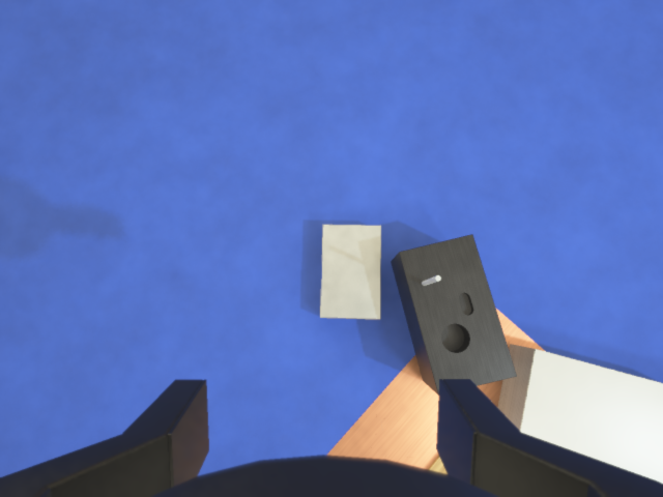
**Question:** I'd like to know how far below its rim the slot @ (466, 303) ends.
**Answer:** About 0.6 cm.

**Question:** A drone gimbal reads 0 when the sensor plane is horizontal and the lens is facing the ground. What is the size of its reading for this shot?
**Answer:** About 10°.

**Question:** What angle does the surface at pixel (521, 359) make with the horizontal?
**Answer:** About 90°.

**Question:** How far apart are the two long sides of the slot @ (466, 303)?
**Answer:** About 1.0 cm.

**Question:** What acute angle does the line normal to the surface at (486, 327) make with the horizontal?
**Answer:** About 90°.

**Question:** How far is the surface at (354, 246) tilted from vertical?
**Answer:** About 90°.

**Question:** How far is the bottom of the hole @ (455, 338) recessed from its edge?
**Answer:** About 1.6 cm.

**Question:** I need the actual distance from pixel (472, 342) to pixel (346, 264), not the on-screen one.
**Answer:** About 13.7 cm.

